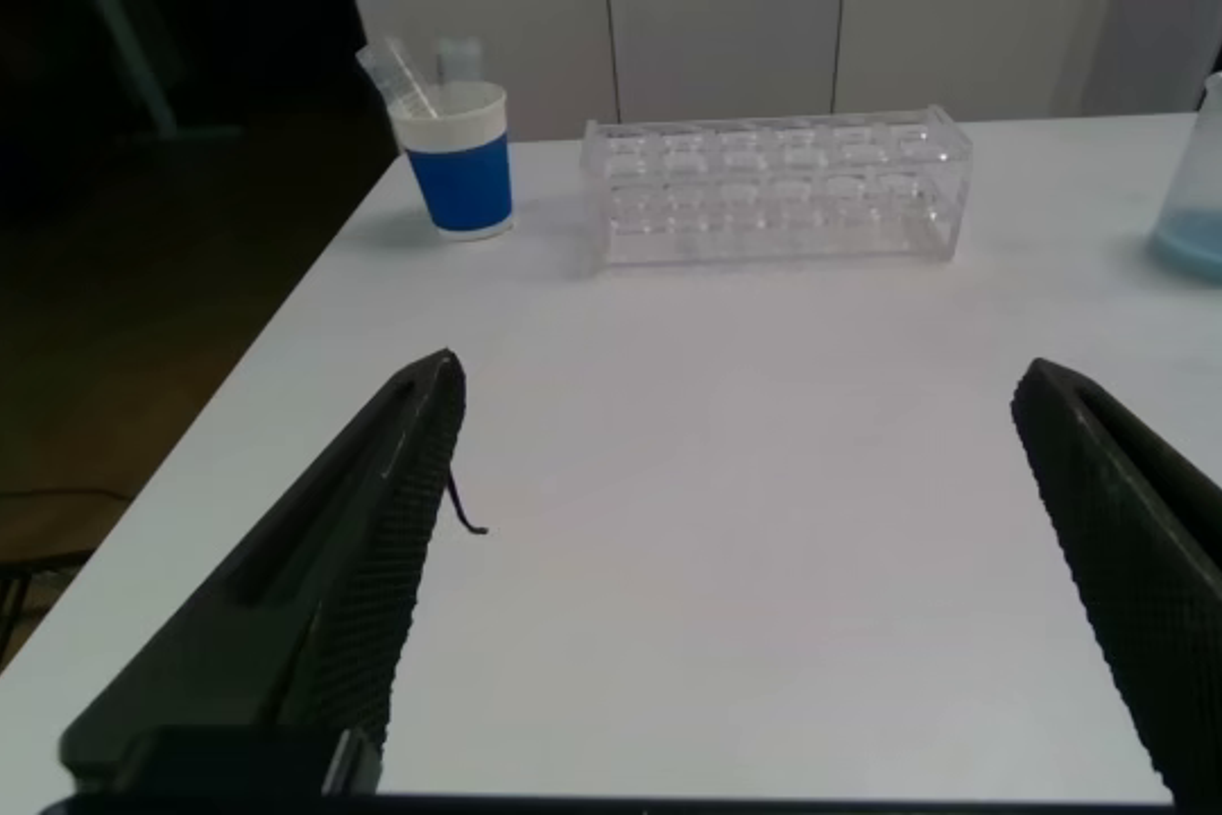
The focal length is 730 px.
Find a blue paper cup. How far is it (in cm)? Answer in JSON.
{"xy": [453, 146], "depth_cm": 47.6}
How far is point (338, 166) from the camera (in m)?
2.665
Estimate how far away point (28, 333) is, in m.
1.936
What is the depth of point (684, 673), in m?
0.267
